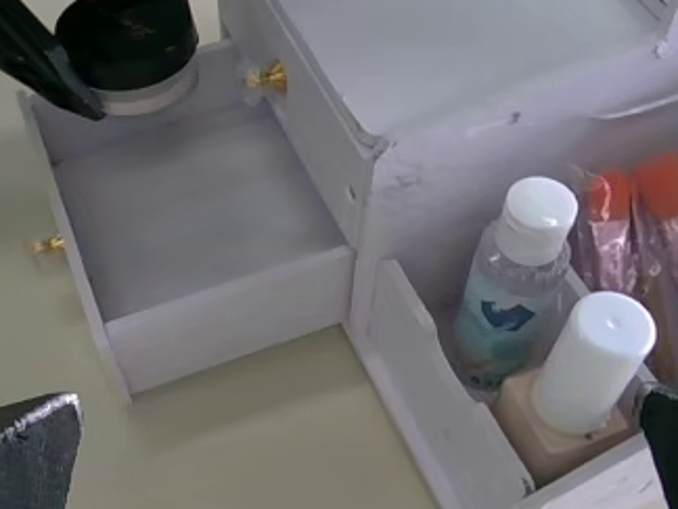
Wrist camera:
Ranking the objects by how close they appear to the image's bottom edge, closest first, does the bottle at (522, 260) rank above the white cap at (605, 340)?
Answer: No.
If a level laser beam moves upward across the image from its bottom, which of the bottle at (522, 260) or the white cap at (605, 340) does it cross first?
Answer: The white cap.
